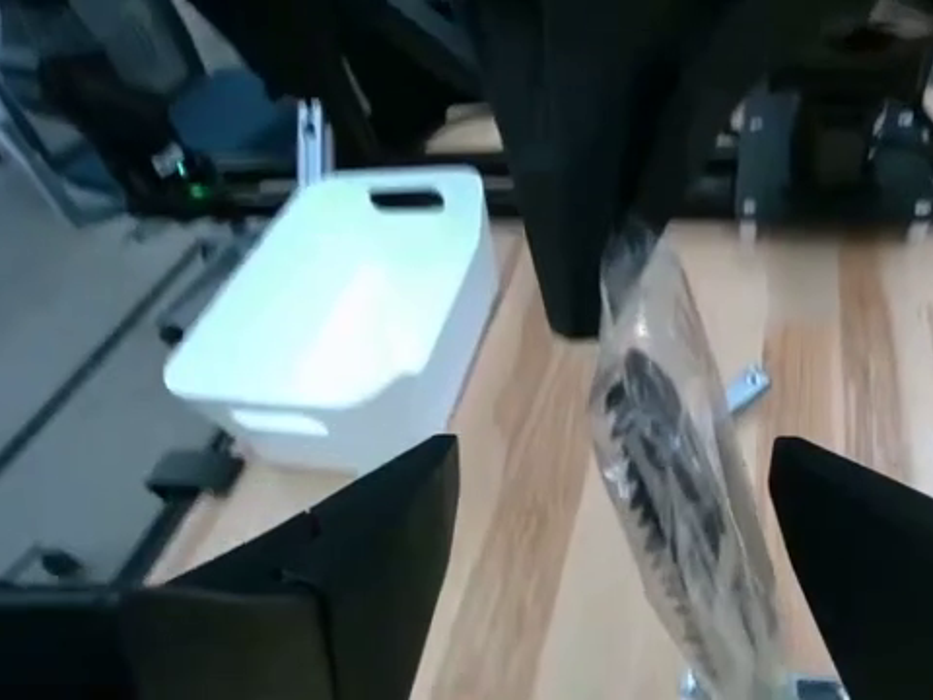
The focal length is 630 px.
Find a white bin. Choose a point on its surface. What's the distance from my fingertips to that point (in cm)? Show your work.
Where the fingertips would meet: pixel (618, 461), depth ≈ 10.9 cm
White bin: pixel (319, 360), depth ≈ 42.7 cm
Forward = object depth − fingertip depth = 42.7 − 10.9 = 31.8 cm
Right of the fingertips ≈ -17.1 cm
Down from the fingertips ≈ -1.4 cm
Total distance = √(forward² + right² + down²) = √(31.8² + (-17.1)² + (-1.4)²) = 36.1 cm
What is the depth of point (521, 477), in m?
0.352
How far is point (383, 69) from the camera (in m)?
0.500
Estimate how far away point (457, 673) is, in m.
0.289
